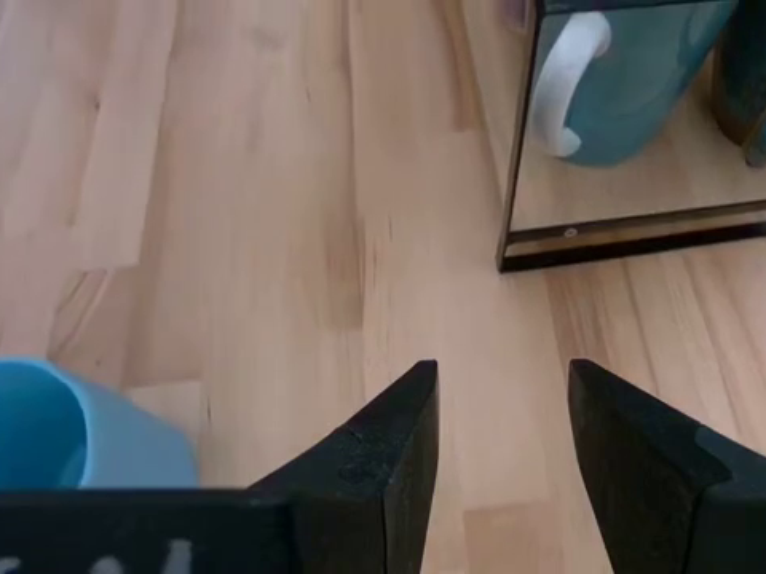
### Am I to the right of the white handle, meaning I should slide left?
no

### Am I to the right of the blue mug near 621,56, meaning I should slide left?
no

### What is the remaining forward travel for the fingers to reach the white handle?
122 millimeters

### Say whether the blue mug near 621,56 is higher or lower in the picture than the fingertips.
higher

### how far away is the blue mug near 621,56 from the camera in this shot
220 millimeters

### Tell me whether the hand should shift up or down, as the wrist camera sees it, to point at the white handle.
up

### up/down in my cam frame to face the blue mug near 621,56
up

